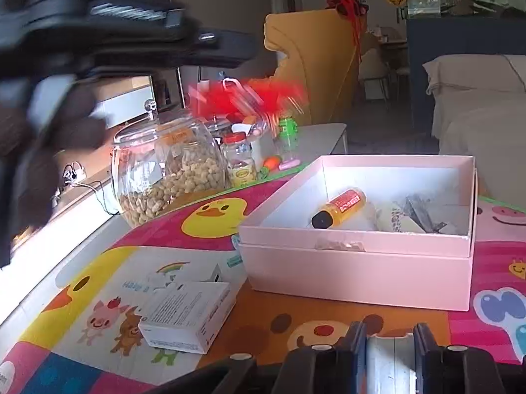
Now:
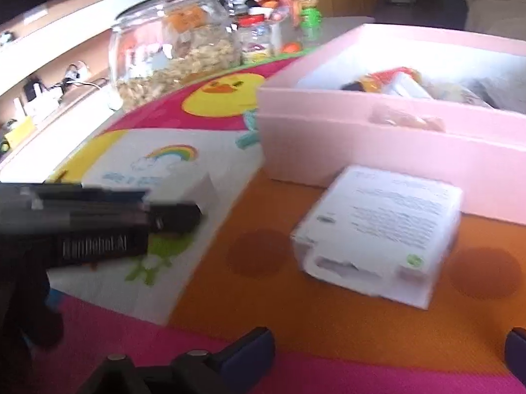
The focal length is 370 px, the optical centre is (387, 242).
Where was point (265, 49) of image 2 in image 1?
[247, 165]
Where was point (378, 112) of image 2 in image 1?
[321, 241]
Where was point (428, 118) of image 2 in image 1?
[353, 243]
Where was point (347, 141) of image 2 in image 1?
[301, 262]
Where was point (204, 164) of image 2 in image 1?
[204, 278]
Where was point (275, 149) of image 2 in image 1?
[253, 269]
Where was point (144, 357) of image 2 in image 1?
out of view
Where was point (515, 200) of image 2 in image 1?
[423, 293]
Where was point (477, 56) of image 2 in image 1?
[410, 174]
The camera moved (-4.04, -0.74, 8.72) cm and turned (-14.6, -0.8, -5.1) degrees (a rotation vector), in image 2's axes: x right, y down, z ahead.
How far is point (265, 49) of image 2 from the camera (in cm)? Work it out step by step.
In image 1: (247, 165)
Lens distortion: too large to triangulate
Depth ≈ 75.5 cm
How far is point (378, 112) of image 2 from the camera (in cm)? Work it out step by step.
In image 1: (321, 241)
Lens distortion: too large to triangulate
Depth ≈ 18.9 cm
